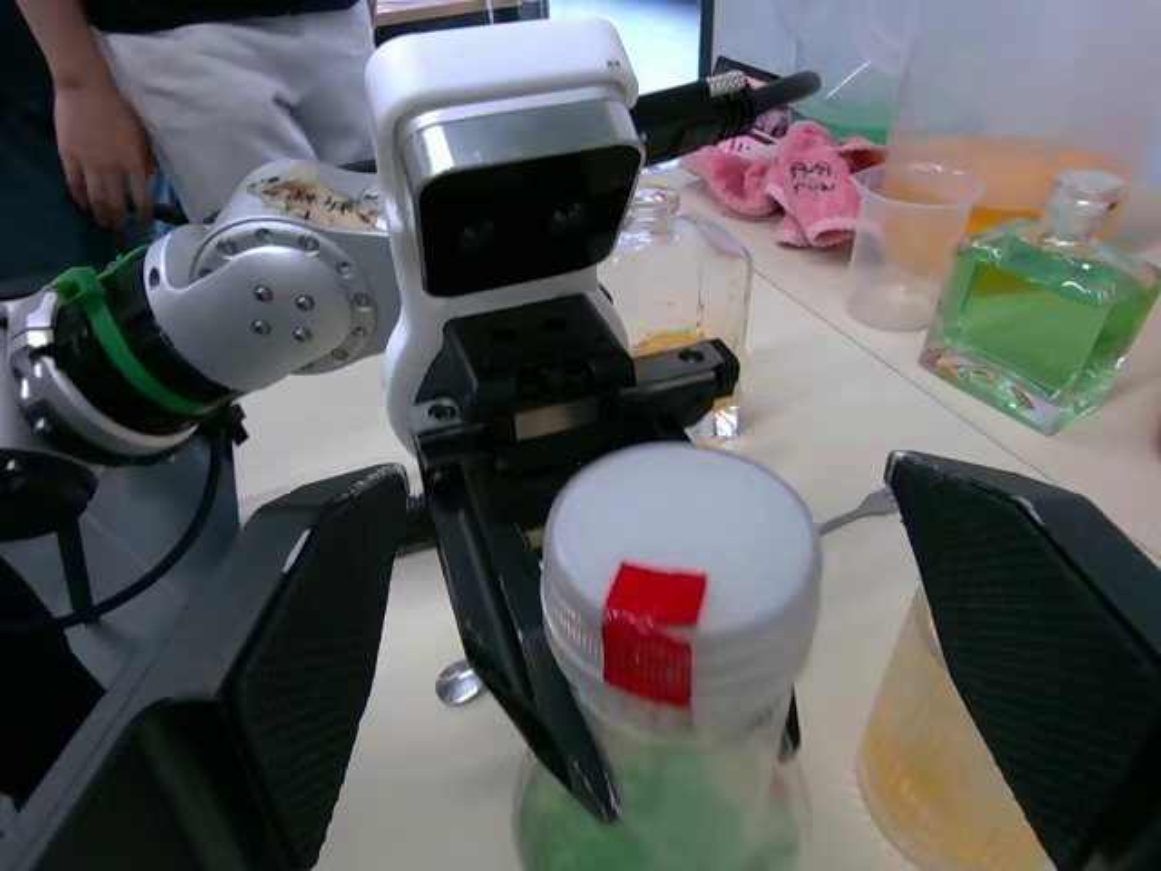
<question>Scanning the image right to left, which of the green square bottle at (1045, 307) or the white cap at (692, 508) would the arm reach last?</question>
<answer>The white cap.</answer>
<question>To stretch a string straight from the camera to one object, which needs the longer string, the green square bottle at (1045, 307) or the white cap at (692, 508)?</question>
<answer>The green square bottle.</answer>
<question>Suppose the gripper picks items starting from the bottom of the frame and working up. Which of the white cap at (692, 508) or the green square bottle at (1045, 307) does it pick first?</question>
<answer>The white cap.</answer>
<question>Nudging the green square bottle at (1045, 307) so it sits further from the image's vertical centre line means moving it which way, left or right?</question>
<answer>Right.</answer>
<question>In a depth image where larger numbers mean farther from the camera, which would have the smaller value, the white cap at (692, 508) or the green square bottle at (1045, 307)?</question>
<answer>The white cap.</answer>
